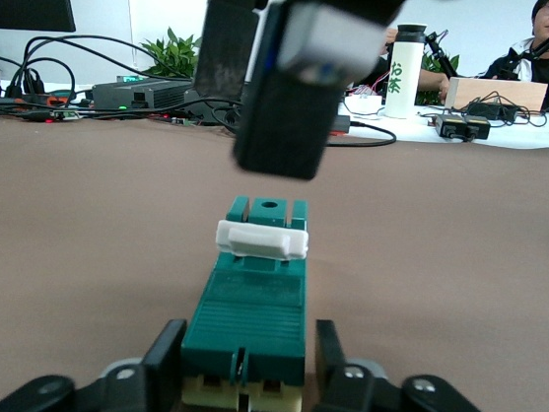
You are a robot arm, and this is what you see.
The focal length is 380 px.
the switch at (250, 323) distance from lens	14.2 centimeters
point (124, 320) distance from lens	18.7 centimeters
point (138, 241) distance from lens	26.3 centimeters
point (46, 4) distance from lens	75.3 centimeters
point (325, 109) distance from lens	12.6 centimeters
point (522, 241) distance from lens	28.7 centimeters
